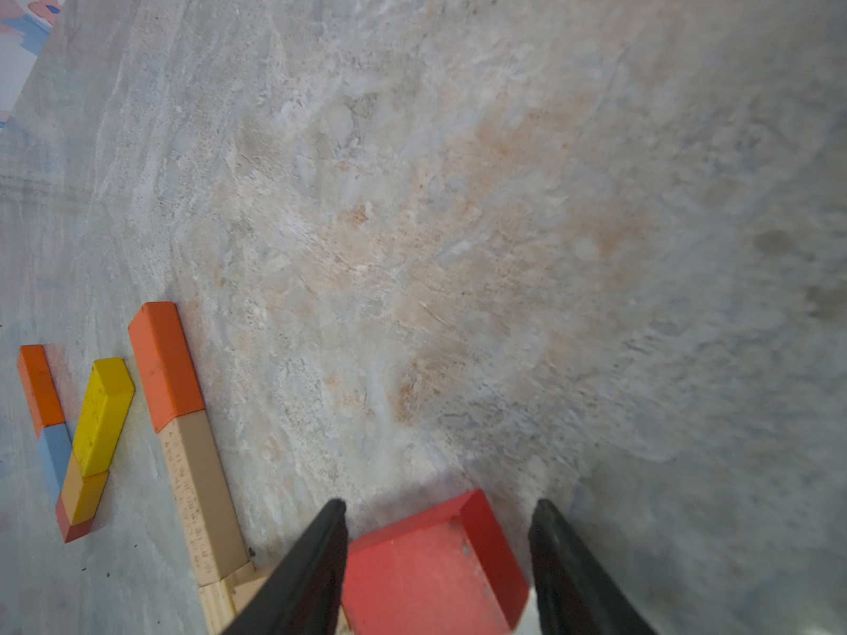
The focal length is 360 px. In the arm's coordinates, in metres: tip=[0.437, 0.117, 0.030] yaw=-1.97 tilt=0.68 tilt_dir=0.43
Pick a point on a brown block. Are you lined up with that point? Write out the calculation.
Brown block: at (212, 532)
Going straight down, the gripper lands at: (449, 514)
Error right in the picture ≈ -0.130 m
Error up in the picture ≈ -0.046 m
Picture right, in the arm's axes = (cos(yaw), sin(yaw)) = (cos(-1.97), sin(-1.97)) = (-0.389, -0.921)
Picture up, in the arm's axes = (-sin(yaw), cos(yaw)) = (0.921, -0.389)
Move = error right * picture right + error up * picture up = -0.130 * (-0.389, -0.921) + (-0.046) * (0.921, -0.389) = (0.008, 0.138) m
Goal = tip + move = (0.437, 0.117) + (0.008, 0.138) = (0.445, 0.255) m
Length of the move = sqrt(0.008^2 + 0.138^2) = 0.138 m
Lined up (within 0.02 m)? 0.138 >= 0.02, so no
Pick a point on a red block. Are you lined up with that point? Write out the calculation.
Red block: at (434, 576)
Going straight down, the gripper lands at: (449, 514)
Error right in the picture ≈ -0.004 m
Error up in the picture ≈ -0.018 m
Picture right, in the arm's axes = (cos(yaw), sin(yaw)) = (cos(-1.97), sin(-1.97)) = (-0.389, -0.921)
Picture up, in the arm's axes = (-sin(yaw), cos(yaw)) = (0.921, -0.389)
Move = error right * picture right + error up * picture up = -0.004 * (-0.389, -0.921) + (-0.018) * (0.921, -0.389) = (-0.015, 0.011) m
Goal = tip + move = (0.437, 0.117) + (-0.015, 0.011) = (0.422, 0.128) m
Length of the move = sqrt((-0.015)^2 + 0.011^2) = 0.019 m
Lined up (within 0.02 m)? 0.019 < 0.02, so yes
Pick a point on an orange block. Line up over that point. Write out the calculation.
Orange block: at (159, 347)
Going straight down, the gripper lands at: (449, 514)
Error right in the picture ≈ -0.172 m
Error up in the picture ≈ 0.034 m
Picture right, in the arm's axes = (cos(yaw), sin(yaw)) = (cos(-1.97), sin(-1.97)) = (-0.389, -0.921)
Picture up, in the arm's axes = (-sin(yaw), cos(yaw)) = (0.921, -0.389)
Move = error right * picture right + error up * picture up = -0.172 * (-0.389, -0.921) + 0.034 * (0.921, -0.389) = (0.098, 0.145) m
Goal = tip + move = (0.437, 0.117) + (0.098, 0.145) = (0.535, 0.262) m
Length of the move = sqrt(0.098^2 + 0.145^2) = 0.175 m
Lined up before moving (within 0.02 m)? 0.175 >= 0.02, so no
